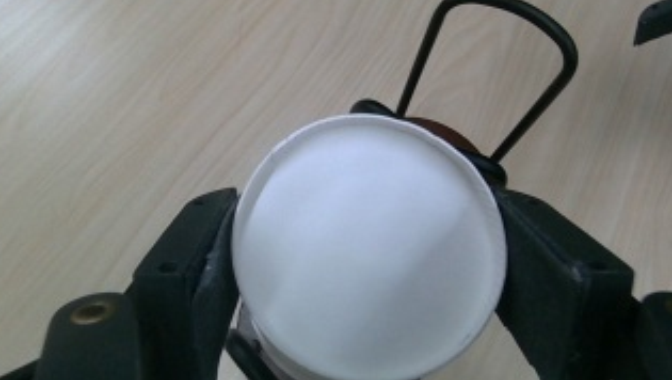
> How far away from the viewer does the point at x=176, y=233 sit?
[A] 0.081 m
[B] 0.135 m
A
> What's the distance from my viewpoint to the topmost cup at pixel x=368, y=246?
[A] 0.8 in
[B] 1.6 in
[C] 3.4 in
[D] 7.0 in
C
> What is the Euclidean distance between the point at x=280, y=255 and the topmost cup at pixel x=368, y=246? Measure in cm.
1.6 cm
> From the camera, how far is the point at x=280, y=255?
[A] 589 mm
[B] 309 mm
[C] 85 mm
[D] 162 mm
C
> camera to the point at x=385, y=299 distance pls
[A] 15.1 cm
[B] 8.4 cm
B
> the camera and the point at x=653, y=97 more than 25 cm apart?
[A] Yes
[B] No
A
